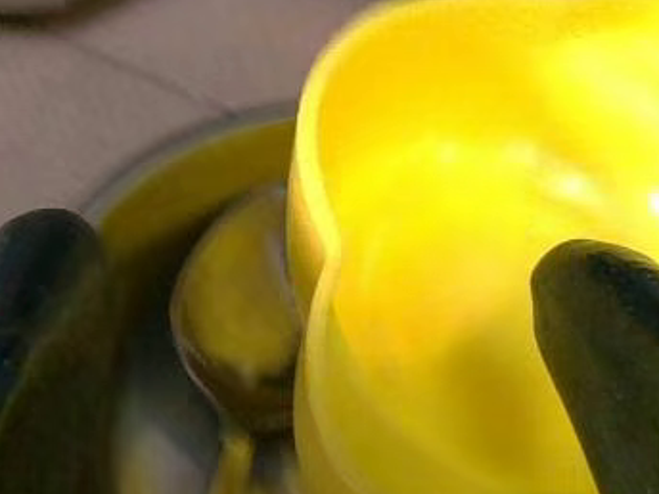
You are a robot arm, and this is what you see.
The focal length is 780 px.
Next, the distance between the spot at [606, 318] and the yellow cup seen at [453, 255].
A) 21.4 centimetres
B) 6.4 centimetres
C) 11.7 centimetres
B) 6.4 centimetres
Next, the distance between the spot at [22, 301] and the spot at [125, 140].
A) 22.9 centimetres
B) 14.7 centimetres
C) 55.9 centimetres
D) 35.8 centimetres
B) 14.7 centimetres
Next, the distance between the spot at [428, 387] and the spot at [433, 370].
0.4 centimetres
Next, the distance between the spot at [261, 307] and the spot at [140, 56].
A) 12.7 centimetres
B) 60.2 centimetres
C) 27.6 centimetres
A) 12.7 centimetres
